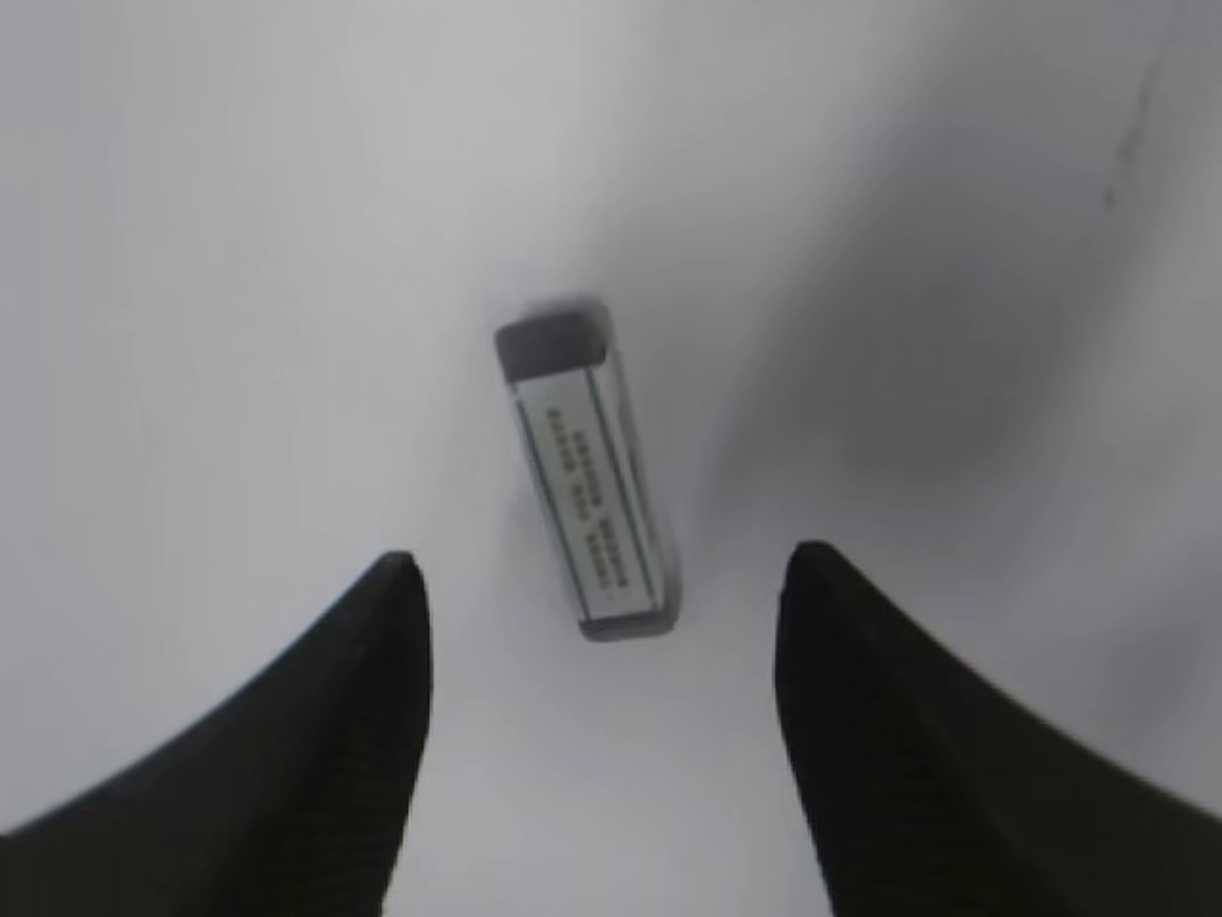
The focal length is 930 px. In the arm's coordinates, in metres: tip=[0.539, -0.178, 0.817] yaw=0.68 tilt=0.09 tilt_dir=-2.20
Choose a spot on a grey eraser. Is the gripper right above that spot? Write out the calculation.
Grey eraser: at (583, 480)
Spot straight below the gripper: (618, 504)
Gap right in the image ≈ -0.005 m
Gap up in the image ≈ 0.004 m
Image right, in the arm's axes = (cos(yaw), sin(yaw)) = (cos(0.68), sin(0.68)) = (0.778, 0.629)
Image up, in the arm's axes = (-sin(yaw), cos(yaw)) = (-0.629, 0.778)
Move = gap right × image right + gap up × image up = -0.005 × (0.778, 0.629) + 0.004 × (-0.629, 0.778) = (-0.006, 0.000) m
Target = tip + move = (0.539, -0.178) + (-0.006, 0.000) = (0.533, -0.178) m
Distance to move = √((-0.006)² + 0.000²) = 0.006 m
Lined up (within 0.02 m)? 0.006 < 0.02, so yes
